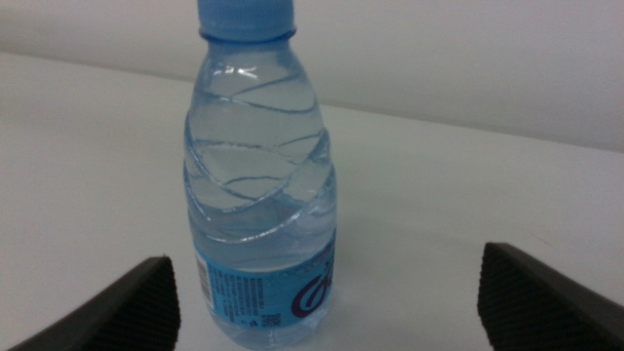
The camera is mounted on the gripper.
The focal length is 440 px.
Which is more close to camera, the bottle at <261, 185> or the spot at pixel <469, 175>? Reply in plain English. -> I'd say the bottle at <261, 185>.
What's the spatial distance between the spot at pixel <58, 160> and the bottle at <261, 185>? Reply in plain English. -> About 9.8 inches.
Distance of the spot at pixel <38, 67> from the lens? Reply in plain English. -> 19.8 inches, roughly.
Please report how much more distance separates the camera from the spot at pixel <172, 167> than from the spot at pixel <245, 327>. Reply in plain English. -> Depth difference is 5.9 inches.
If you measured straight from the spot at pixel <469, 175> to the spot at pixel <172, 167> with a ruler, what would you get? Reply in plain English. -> I'd say 9.3 inches.
